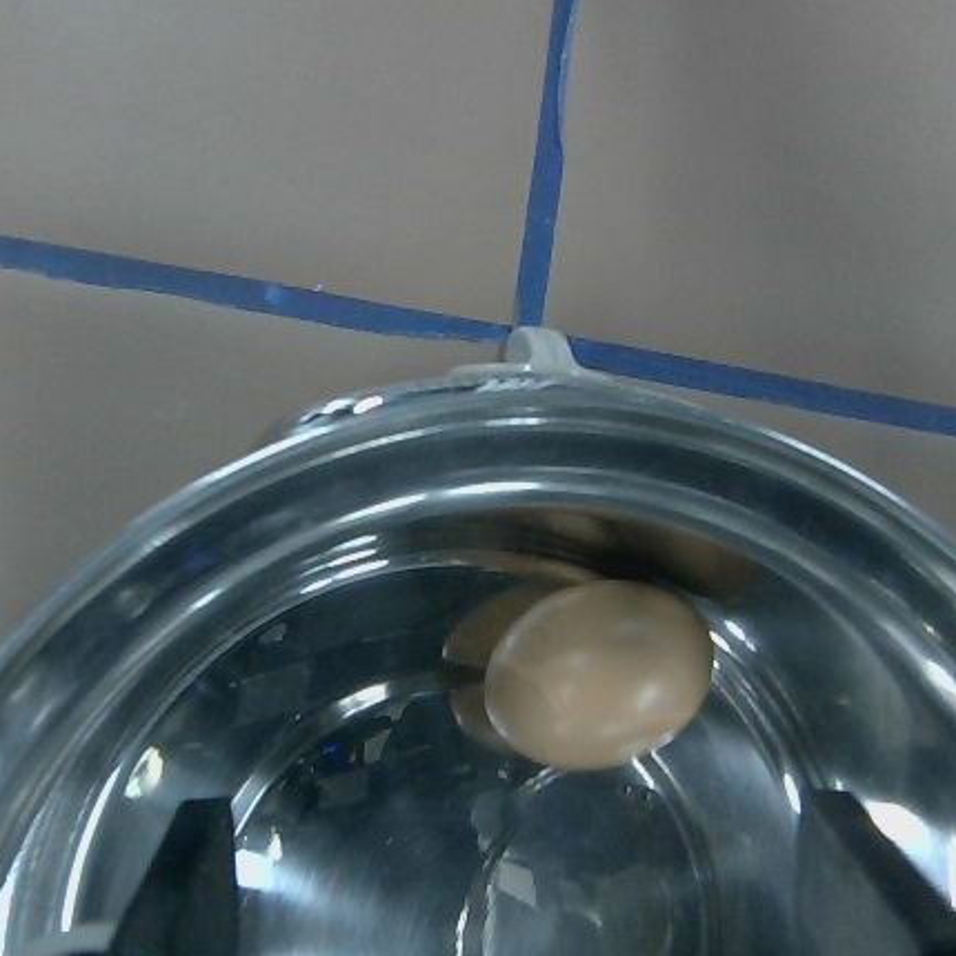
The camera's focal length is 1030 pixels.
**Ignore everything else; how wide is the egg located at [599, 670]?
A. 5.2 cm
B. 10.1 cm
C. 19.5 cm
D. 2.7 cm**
A. 5.2 cm

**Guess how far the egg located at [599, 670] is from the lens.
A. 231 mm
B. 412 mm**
A. 231 mm

